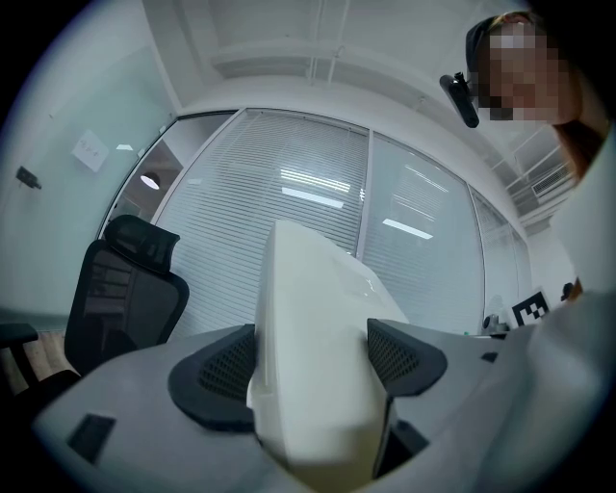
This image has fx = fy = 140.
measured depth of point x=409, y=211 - 27.6 inches
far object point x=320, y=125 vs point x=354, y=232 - Point x=320, y=125
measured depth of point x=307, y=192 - 27.0 inches
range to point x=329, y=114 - 33.7 inches
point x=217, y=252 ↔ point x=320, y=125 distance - 42.8 inches
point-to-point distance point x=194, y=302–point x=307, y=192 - 28.2 inches
